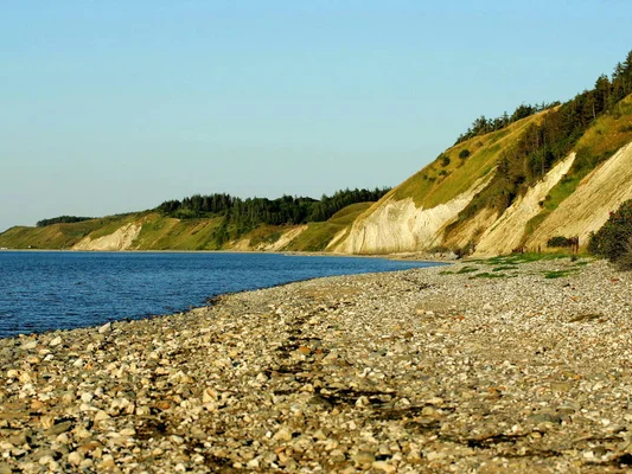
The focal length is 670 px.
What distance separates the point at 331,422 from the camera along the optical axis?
12.1 meters

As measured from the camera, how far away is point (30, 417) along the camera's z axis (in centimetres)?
1318

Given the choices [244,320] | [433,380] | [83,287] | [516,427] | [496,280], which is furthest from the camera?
[83,287]

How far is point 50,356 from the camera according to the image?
2038cm

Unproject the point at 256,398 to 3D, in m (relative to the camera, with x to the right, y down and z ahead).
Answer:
(-1.24, 3.38, 14.02)

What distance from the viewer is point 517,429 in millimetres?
10677

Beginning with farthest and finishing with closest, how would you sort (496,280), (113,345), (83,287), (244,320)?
(83,287) > (496,280) > (244,320) > (113,345)

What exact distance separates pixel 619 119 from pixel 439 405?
2898 inches

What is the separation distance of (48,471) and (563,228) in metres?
62.2

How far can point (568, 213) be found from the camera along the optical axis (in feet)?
220

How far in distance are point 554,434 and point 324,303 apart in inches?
940

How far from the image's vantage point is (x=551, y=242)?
210 feet

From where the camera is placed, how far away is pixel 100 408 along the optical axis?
44.8 feet

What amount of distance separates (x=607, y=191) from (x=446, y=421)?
5714 cm

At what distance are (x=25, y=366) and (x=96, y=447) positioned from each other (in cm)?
866

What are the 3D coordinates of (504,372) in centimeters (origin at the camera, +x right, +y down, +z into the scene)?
(411, 296, 1461)

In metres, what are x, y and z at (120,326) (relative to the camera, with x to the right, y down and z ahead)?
(-8.48, 3.88, 29.07)

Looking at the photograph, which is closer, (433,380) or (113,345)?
(433,380)

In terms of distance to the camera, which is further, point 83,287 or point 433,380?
point 83,287

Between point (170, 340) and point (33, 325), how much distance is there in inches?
535

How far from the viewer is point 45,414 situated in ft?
44.1

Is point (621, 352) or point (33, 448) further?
point (621, 352)

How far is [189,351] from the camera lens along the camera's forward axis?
20.2 metres
